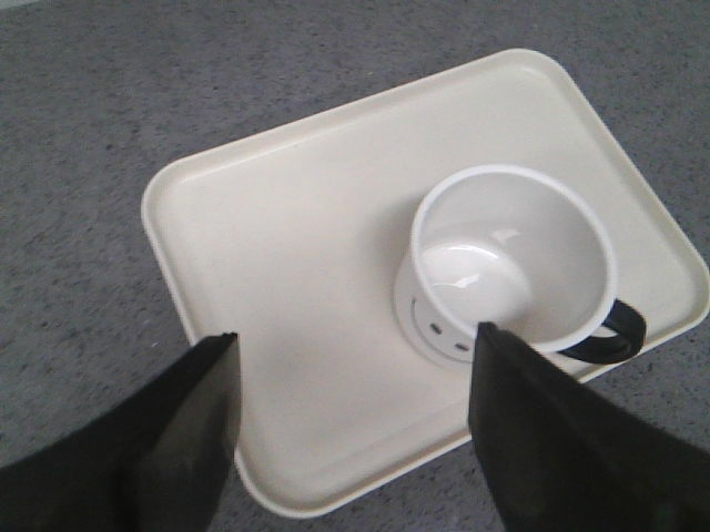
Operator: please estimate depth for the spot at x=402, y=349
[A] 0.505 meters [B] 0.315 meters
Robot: B
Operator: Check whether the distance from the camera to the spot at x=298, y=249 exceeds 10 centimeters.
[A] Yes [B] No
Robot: A
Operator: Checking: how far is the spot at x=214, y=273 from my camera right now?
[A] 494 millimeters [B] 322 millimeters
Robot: B
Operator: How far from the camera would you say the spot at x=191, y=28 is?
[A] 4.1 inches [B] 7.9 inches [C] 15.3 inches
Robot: C
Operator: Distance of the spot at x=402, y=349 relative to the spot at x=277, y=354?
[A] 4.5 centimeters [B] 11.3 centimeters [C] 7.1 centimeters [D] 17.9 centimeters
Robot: C
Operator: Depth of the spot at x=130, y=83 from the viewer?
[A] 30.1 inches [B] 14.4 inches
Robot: B
